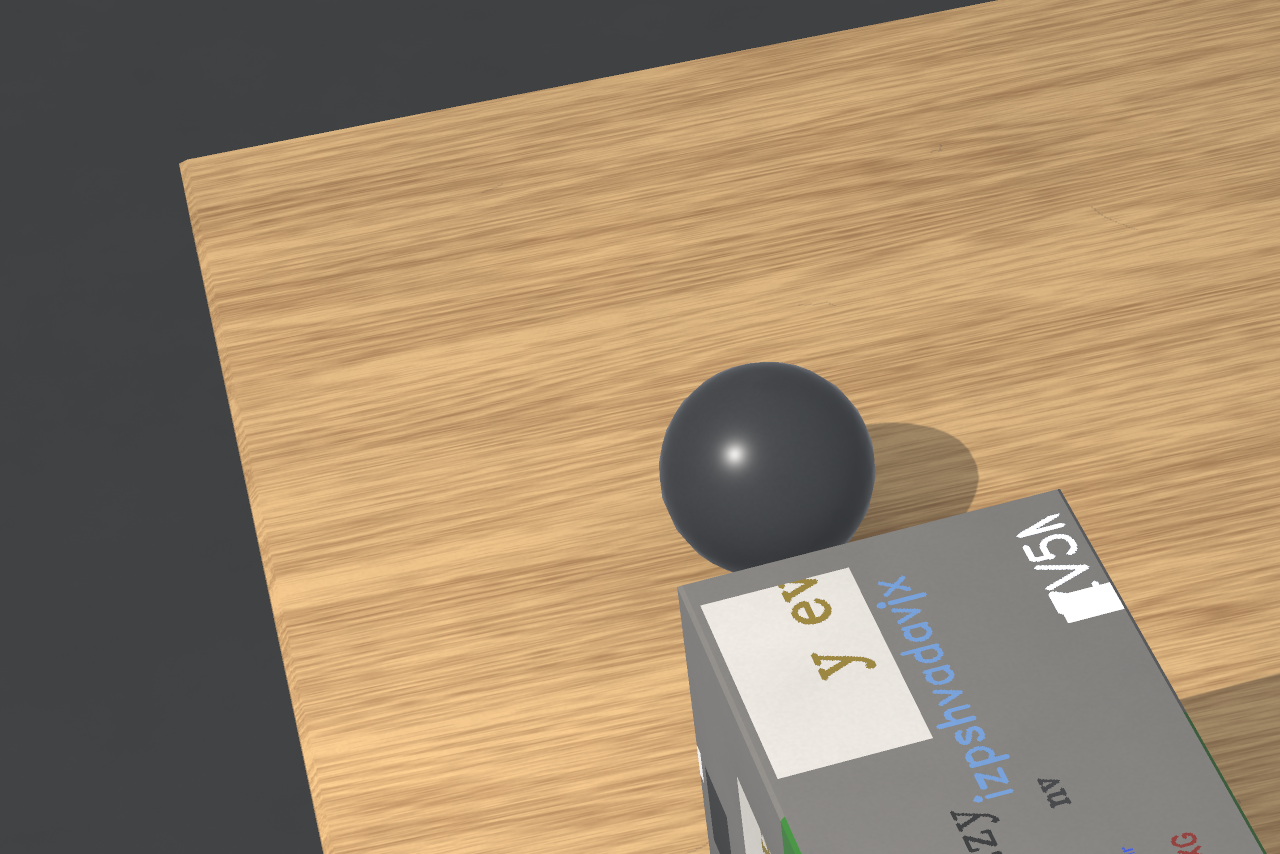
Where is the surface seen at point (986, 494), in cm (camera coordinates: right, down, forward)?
(7.0, 1.4, 89.6)

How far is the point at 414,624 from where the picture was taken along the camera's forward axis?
2.895ft

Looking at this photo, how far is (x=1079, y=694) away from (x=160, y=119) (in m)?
1.708

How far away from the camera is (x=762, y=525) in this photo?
0.857 metres

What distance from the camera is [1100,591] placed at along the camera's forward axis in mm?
756

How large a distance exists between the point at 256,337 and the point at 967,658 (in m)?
0.263

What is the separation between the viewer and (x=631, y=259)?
3.183ft

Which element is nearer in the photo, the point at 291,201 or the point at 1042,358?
the point at 1042,358

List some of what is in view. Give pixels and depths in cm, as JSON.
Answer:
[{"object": "ball", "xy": [766, 466], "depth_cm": 85.4}]

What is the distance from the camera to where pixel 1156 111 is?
3.262ft

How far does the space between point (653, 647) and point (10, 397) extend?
1.386 meters

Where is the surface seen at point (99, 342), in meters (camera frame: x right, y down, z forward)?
(-0.274, -0.043, 2.246)

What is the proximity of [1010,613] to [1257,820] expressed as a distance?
3.55 inches

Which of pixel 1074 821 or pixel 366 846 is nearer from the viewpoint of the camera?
pixel 1074 821

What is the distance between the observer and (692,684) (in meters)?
0.779

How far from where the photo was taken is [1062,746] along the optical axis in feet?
2.385

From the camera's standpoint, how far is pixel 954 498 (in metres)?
0.896
